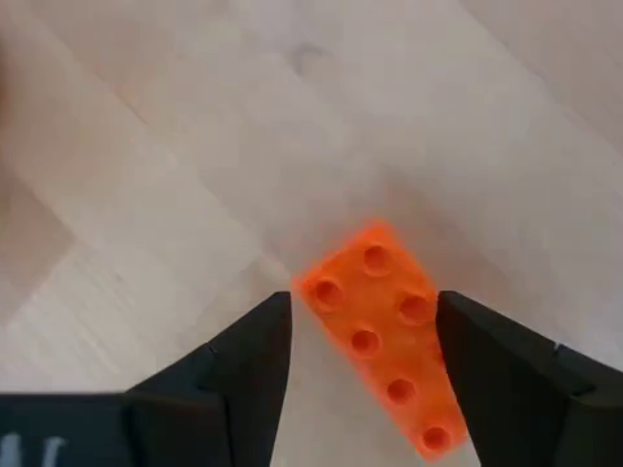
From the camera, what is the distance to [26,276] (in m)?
0.153

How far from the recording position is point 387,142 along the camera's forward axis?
129 mm

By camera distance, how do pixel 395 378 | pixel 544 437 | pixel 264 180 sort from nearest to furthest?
1. pixel 544 437
2. pixel 395 378
3. pixel 264 180

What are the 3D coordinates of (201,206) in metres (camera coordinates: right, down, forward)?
(-0.036, -0.009, 0.140)

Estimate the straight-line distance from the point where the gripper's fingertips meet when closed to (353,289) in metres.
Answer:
0.009

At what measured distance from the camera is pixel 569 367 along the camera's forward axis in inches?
2.49

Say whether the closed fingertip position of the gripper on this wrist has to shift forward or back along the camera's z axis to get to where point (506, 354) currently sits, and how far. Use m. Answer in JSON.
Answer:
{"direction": "back", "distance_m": 0.038}

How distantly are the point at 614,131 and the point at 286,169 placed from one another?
0.098 metres

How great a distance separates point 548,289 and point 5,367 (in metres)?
0.192

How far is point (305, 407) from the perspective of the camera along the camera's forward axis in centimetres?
14.0

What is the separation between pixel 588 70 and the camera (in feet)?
0.386

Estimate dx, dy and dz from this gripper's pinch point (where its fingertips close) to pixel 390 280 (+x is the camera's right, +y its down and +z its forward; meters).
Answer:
(0.008, -0.006, 0.006)

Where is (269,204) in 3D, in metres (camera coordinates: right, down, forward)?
(-0.014, -0.009, 0.136)

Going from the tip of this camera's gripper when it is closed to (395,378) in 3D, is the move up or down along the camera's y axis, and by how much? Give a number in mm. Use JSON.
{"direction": "down", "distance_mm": 21}

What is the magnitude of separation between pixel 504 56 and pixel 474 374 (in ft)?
0.303

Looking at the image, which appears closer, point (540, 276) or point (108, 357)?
point (540, 276)

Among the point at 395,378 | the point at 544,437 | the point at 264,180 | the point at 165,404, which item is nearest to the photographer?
the point at 165,404

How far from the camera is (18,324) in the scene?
15.5 cm

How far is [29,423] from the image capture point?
0.115 ft

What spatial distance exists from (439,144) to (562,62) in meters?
0.042

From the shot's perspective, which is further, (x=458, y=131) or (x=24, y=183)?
(x=24, y=183)

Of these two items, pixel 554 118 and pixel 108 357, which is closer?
pixel 554 118

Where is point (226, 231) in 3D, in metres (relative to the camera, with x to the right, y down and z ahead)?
(-0.028, -0.001, 0.139)

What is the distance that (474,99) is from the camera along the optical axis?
12.4cm

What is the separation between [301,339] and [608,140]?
0.363 feet

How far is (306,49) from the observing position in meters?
0.130

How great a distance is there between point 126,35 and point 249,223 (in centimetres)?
7.5
